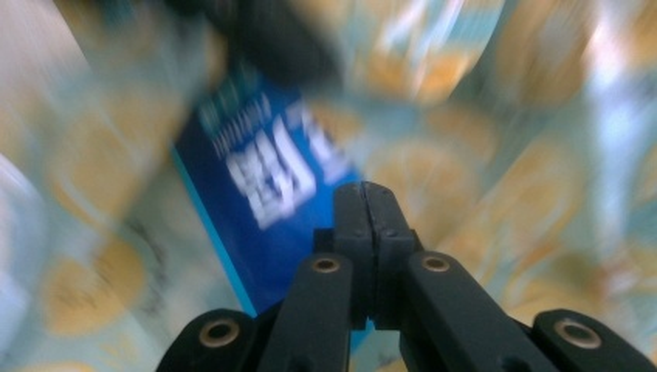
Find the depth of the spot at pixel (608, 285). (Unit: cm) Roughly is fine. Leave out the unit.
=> 17
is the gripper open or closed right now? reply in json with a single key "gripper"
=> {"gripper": "closed"}
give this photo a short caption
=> gripper over a packet on a citrus-print cloth
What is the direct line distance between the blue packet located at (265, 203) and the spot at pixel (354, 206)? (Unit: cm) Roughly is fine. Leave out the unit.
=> 8
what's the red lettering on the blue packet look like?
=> the big lettering on the packet is white, not red, and it's too blurry to read clearly.
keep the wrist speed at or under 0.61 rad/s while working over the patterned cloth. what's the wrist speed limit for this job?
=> 0.61 rad/s
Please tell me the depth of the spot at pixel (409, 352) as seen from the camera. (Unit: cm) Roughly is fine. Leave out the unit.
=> 7
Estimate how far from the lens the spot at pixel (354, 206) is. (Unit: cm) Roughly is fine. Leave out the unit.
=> 9
